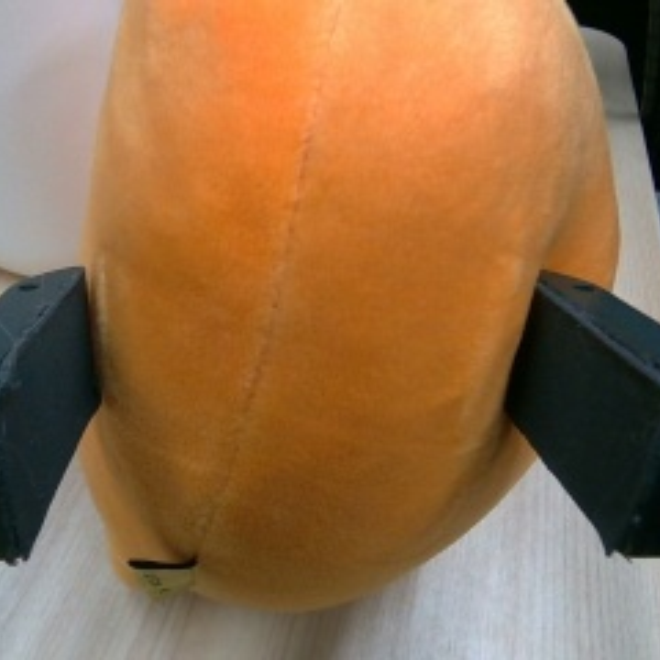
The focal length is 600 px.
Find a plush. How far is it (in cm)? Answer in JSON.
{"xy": [325, 276], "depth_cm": 8.2}
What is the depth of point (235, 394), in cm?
9.0
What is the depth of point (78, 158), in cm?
18.3
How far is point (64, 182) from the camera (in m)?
0.189
